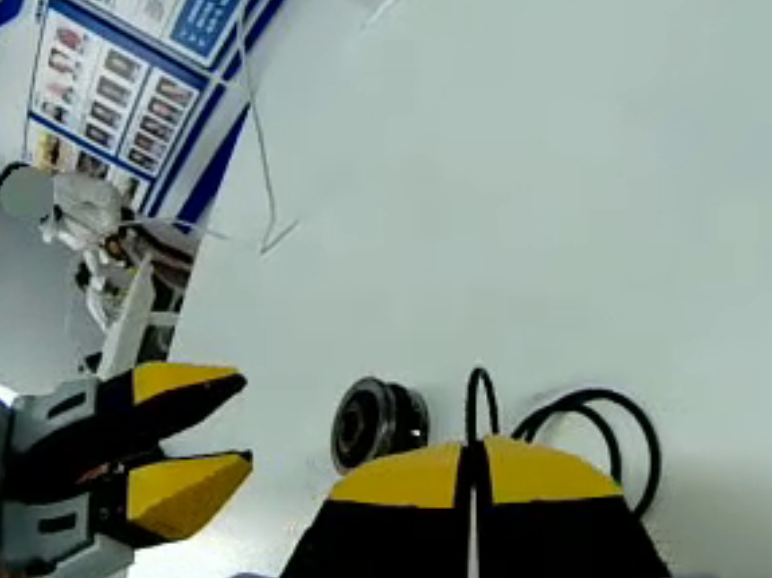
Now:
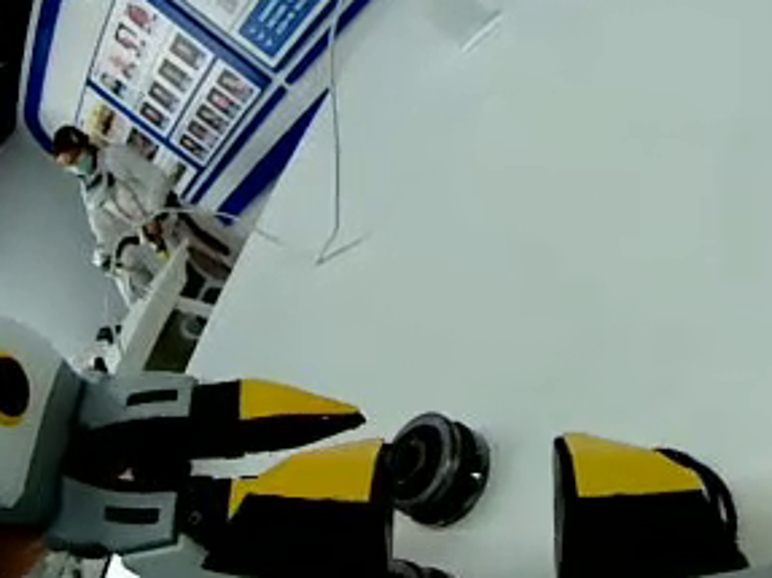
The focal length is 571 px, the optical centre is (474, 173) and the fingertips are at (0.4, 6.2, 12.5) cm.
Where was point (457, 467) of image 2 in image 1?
[394, 428]
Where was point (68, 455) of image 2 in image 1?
[6, 480]
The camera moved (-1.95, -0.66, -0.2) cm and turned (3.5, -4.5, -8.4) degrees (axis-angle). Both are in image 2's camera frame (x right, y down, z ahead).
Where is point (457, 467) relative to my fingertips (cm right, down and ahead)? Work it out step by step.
In image 1: (394, 428)
Lens distortion: too large to triangulate
Estimated depth ≈ 17.8 cm
Right of the camera ≈ -0.6 cm
Down from the camera ≈ 10.1 cm
Offset = (right, down, depth) - fingertips = (-0.6, 10.1, 17.8) - (0.4, 6.2, 12.5) = (-1.0, 3.9, 5.3) cm
Between the fingers? no
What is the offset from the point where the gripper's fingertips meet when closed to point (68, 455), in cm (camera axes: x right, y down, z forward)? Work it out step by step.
In image 1: (6, 480)
Lens distortion: too large to triangulate
Estimated depth ≈ 16.5 cm
Right of the camera ≈ -16.3 cm
Down from the camera ≈ 11.3 cm
Offset = (right, down, depth) - fingertips = (-16.3, 11.3, 16.5) - (0.4, 6.2, 12.5) = (-16.7, 5.1, 4.0) cm
Between the fingers? no
